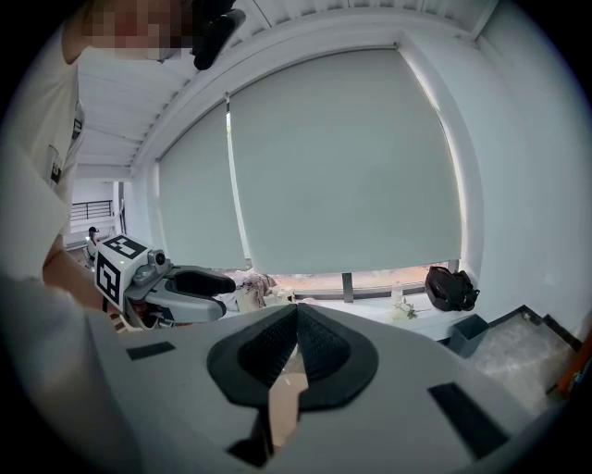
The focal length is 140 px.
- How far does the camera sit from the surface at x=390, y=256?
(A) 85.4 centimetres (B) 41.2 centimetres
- A
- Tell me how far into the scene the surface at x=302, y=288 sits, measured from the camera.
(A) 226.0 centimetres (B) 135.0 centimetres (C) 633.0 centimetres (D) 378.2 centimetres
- B
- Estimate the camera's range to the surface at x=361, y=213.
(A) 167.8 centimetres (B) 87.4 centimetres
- B
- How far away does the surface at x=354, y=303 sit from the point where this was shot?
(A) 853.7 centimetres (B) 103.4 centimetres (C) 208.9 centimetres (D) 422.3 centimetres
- B
